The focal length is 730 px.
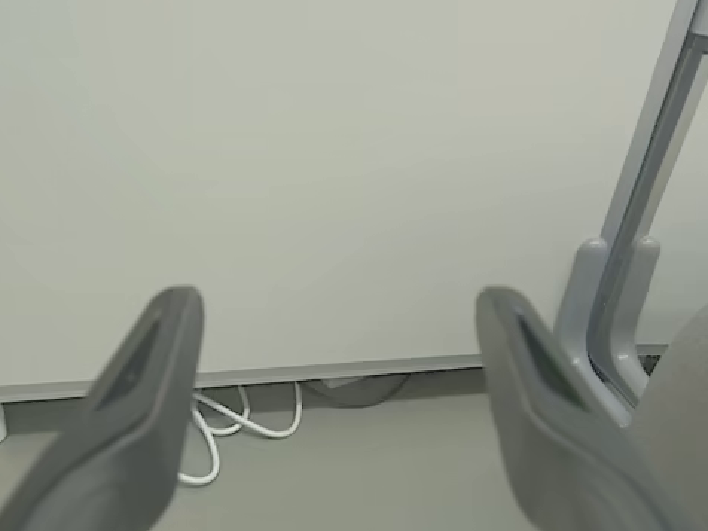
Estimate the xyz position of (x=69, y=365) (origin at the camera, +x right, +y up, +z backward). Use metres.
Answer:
(-0.294, -0.104, -0.758)

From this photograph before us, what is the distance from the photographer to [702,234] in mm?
930

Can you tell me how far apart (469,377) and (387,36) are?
513mm

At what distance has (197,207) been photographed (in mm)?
712

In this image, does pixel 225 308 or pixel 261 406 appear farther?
pixel 261 406

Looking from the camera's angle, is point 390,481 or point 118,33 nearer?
point 118,33

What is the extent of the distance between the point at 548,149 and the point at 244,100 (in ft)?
1.111

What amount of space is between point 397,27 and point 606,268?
422 millimetres

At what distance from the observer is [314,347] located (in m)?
0.836

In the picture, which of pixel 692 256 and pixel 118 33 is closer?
pixel 118 33

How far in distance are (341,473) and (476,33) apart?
49.4 cm

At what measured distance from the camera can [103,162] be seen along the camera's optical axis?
66.7 centimetres

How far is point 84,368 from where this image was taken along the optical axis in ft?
2.498

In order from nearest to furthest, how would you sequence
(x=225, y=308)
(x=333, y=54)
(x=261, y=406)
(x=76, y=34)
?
1. (x=76, y=34)
2. (x=333, y=54)
3. (x=225, y=308)
4. (x=261, y=406)

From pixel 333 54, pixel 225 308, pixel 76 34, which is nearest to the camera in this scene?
pixel 76 34

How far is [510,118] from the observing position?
2.503ft

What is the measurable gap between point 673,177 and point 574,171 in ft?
0.473

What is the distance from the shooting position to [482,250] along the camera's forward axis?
83.8 centimetres

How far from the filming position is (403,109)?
72.3cm

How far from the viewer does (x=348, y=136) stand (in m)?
0.721

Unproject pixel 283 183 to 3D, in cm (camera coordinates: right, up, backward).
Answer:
(-6.9, 8.2, -72.7)

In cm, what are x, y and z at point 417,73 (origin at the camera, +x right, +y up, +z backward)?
(6.4, 18.8, -70.9)

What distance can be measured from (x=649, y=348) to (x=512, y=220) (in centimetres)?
34.1
